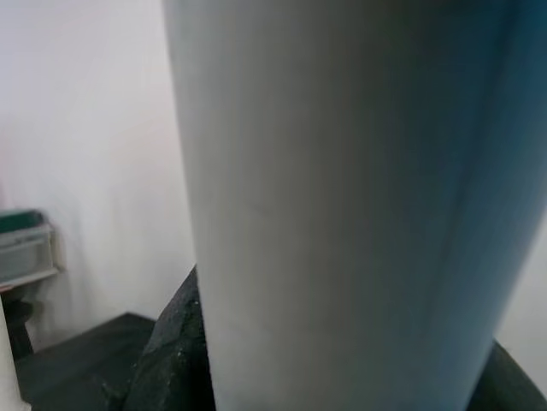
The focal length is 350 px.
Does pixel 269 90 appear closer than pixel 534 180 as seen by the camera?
Yes

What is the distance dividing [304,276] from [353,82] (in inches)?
1.65

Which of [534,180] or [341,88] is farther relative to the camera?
[534,180]

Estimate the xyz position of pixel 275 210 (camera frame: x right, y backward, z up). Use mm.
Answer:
(0, -76, 0)

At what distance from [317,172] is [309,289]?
27 mm

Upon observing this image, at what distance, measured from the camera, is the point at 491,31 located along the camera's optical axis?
0.206 ft

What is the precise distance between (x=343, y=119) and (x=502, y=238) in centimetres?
8.0

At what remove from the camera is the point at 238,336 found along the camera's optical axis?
0.288 feet

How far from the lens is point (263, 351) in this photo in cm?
8.6

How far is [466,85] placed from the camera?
0.064 m

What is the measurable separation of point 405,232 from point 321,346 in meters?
0.034

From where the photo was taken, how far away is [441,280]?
80 mm

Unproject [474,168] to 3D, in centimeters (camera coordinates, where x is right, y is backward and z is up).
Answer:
(4.3, -7.3, 0.9)

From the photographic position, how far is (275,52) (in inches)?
2.59

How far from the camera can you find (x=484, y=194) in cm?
7.9

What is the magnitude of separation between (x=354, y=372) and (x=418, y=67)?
0.068 meters

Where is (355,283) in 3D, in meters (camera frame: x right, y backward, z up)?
(0.018, -0.075, -0.016)

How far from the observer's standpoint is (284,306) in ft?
0.266

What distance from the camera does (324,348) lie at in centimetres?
8.2
